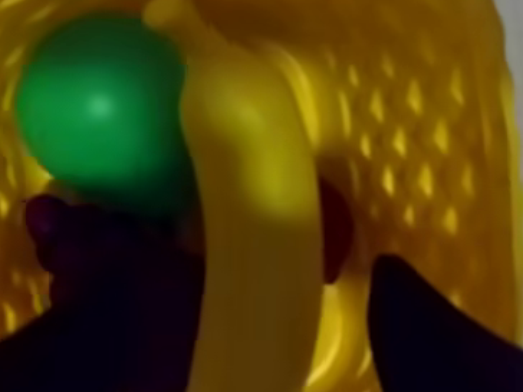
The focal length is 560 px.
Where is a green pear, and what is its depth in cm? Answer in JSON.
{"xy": [101, 111], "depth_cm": 16.4}
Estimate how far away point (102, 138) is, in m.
0.17
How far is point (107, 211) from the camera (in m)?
0.18
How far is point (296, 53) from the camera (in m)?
0.22
